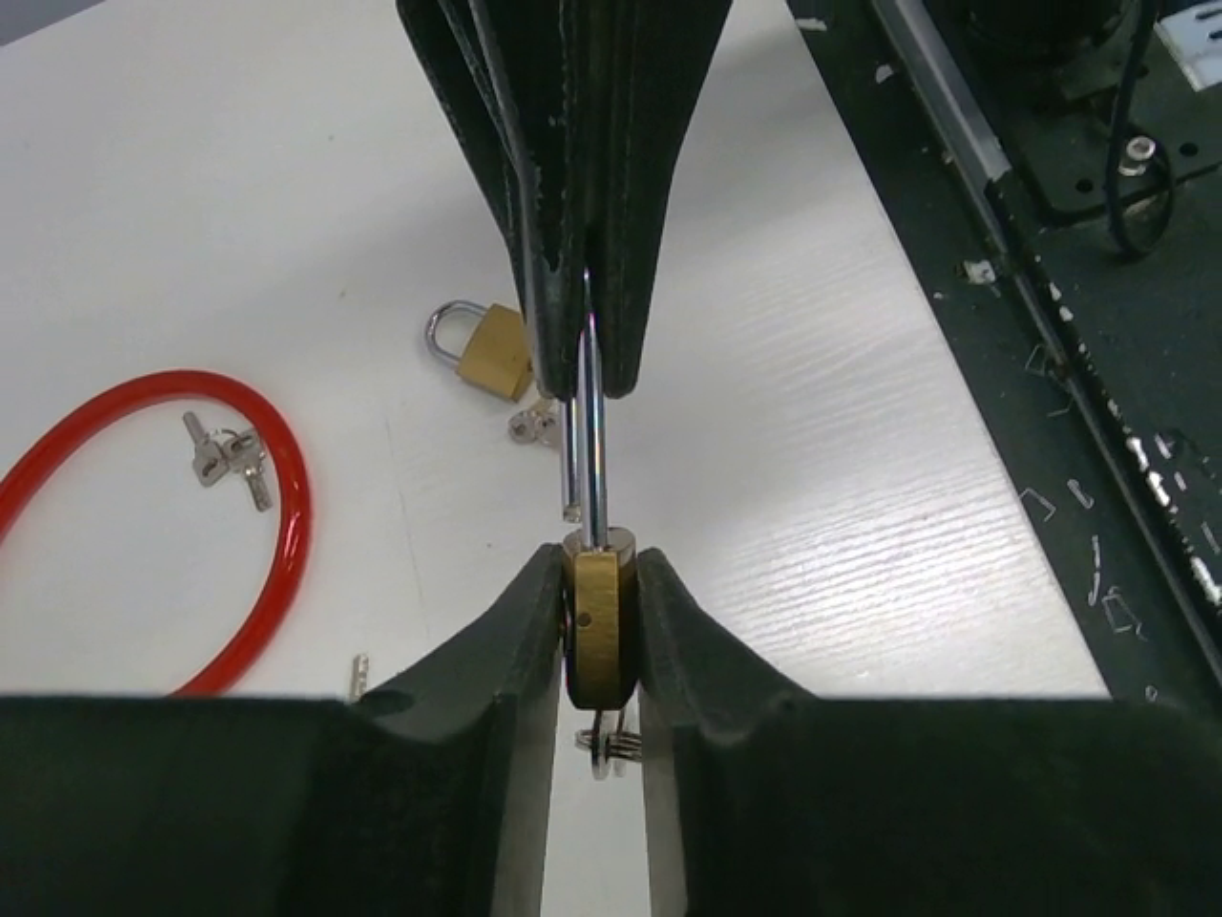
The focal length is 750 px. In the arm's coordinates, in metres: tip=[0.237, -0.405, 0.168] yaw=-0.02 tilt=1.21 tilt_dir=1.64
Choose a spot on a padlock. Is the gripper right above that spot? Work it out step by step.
Padlock: pixel (493, 362)
Spot straight below the gripper: (596, 561)
Gap right in the picture ≈ -0.079 m
Gap up in the picture ≈ 0.117 m
Picture right, in the arm's axes = (cos(yaw), sin(yaw)) = (cos(-0.02), sin(-0.02)) = (1.000, -0.020)
Picture up, in the arm's axes = (-sin(yaw), cos(yaw)) = (0.020, 1.000)
Move = gap right × picture right + gap up × picture up = -0.079 × (1.000, -0.020) + 0.117 × (0.020, 1.000) = (-0.077, 0.119) m
Goal = tip + move = (0.237, -0.405) + (-0.077, 0.119) = (0.160, -0.286) m
Length of the move = √((-0.077)² + 0.119²) = 0.142 m
Lined up (within 0.02 m)? 0.142 ≥ 0.02, so no
